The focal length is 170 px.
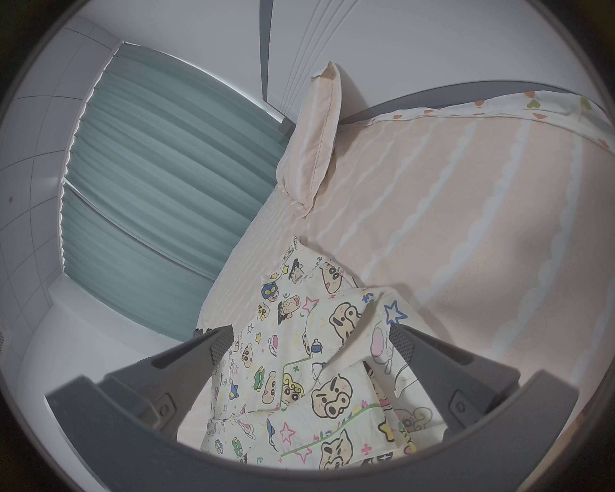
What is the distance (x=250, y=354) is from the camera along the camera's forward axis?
0.320 meters

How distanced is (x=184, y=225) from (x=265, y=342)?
166.1 cm

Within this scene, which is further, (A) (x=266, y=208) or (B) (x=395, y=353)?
(A) (x=266, y=208)

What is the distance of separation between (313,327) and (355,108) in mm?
640

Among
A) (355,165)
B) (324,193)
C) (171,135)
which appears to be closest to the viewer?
(355,165)

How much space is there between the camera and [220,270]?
171.8 centimetres

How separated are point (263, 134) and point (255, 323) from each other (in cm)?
154.3

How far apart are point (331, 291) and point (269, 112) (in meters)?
1.611

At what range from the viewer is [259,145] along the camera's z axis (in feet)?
4.381

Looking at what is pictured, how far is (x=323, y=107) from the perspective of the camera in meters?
0.371

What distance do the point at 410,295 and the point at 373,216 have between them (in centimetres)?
13.5

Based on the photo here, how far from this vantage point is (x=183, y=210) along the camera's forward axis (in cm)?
136.8

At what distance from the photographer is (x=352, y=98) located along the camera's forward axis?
40.7cm

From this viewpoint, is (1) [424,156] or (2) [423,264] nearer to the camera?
(2) [423,264]

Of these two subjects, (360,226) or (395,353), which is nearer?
(395,353)

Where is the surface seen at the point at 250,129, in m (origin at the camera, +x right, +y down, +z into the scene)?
(-0.507, -1.038, 1.251)

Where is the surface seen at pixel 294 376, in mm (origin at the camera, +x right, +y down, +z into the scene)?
(-16, 162, 173)

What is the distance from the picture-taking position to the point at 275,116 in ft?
3.985

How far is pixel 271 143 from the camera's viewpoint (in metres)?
1.361

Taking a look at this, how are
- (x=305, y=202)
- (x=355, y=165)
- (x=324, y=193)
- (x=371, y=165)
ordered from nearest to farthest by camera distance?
(x=371, y=165)
(x=355, y=165)
(x=324, y=193)
(x=305, y=202)

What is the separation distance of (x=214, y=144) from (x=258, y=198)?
64.7 centimetres

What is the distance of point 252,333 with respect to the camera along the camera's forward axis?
1.175 feet

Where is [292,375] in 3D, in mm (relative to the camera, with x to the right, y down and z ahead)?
(-19, 162, 176)
